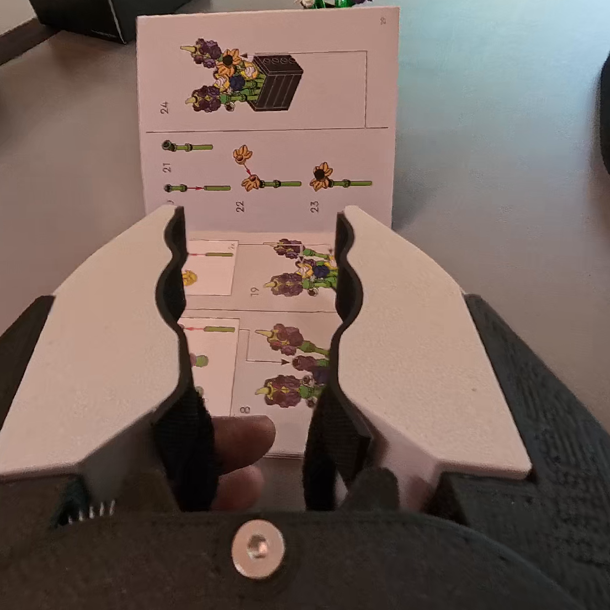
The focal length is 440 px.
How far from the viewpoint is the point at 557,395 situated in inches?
3.06

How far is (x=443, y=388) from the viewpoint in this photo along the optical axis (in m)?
0.08

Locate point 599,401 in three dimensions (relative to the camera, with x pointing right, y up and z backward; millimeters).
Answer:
(102, -31, -176)

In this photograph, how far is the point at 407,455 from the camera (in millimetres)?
69

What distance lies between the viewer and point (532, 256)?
20.9 cm

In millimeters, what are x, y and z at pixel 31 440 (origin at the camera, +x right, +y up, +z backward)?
(-40, -19, -64)

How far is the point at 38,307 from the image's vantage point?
85 millimetres

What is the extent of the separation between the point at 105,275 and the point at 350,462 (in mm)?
61

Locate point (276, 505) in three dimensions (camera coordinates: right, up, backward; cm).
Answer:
(-1.1, -6.3, -15.6)

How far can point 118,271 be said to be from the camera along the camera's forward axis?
3.70 inches

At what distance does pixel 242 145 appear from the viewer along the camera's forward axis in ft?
0.65

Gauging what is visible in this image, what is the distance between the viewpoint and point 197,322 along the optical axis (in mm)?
186

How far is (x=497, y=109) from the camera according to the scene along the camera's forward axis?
267 millimetres
